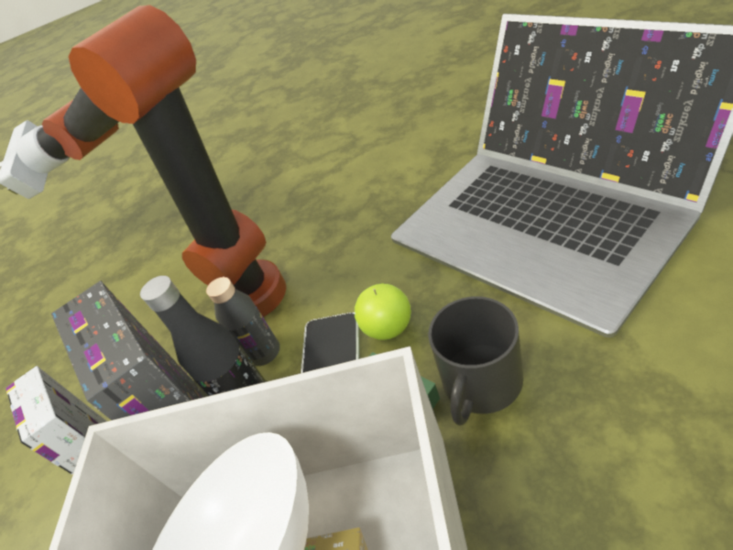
The laptop at 585,163 is at a depth of seventy-four centimetres.
The bottle at 201,342 lies at roughly fifty-one centimetres from the camera.
The distance between the lens and the mug at 475,344 is sixty-one centimetres.
The surface at 452,287 has a depth from the camera of sixty-nine centimetres.
Seen from the camera, the surface at 92,95 lies at a depth of fifty centimetres.
The Euclidean distance from the mug at 475,344 to the bottle at 201,342 measures thirty-one centimetres.
